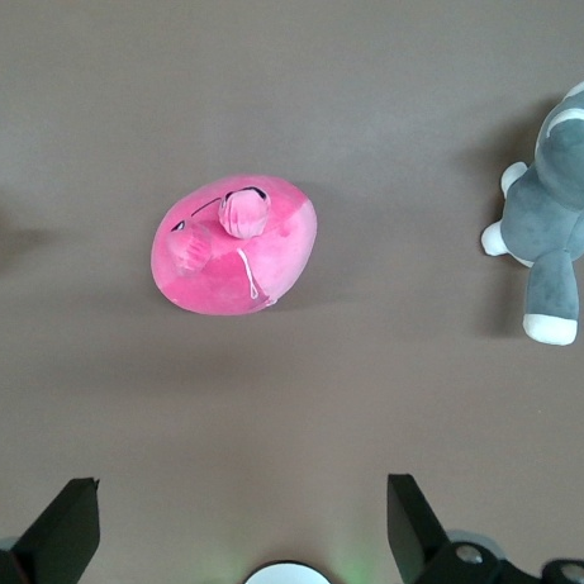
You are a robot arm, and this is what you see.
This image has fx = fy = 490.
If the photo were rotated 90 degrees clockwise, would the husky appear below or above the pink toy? below
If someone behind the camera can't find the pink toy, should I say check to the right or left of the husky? left
